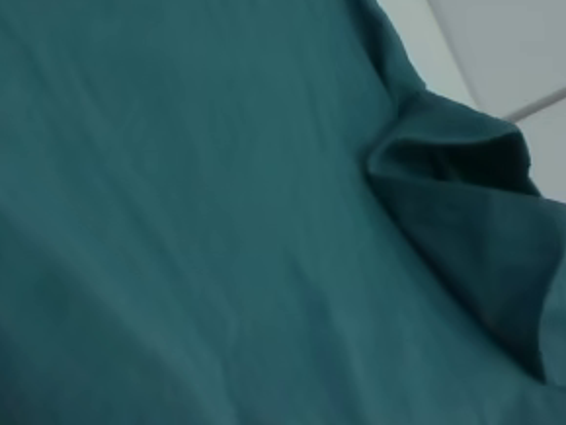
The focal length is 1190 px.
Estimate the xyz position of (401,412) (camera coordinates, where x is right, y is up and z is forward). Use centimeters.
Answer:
(4.0, -6.8, 42.1)

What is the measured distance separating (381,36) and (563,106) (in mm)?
340

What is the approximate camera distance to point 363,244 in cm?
47.3

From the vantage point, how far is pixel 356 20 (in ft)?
2.023

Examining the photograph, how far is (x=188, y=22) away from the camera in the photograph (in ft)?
1.353

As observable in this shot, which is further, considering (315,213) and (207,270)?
(315,213)

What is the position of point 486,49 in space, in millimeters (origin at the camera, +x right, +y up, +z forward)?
(157, 127, 944)

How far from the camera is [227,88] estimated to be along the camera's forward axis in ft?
1.374

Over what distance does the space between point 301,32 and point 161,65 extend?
6.25 inches

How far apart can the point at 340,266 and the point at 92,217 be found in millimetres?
161

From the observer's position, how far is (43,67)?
309 mm

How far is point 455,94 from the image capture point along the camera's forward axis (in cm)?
88.1

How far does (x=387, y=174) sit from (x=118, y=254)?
0.826ft

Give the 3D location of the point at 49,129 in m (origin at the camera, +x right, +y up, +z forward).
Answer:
(-0.059, 0.021, 0.295)

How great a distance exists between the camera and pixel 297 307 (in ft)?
1.261

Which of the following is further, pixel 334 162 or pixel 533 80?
pixel 533 80

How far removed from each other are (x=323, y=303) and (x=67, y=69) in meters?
0.131

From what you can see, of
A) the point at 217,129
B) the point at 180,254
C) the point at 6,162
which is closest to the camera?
the point at 6,162

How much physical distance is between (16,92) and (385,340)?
199 millimetres

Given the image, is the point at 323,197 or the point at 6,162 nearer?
the point at 6,162

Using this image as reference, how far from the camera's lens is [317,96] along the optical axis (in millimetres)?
503

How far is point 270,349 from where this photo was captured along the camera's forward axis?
35.1 centimetres

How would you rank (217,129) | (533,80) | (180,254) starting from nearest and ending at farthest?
(180,254), (217,129), (533,80)
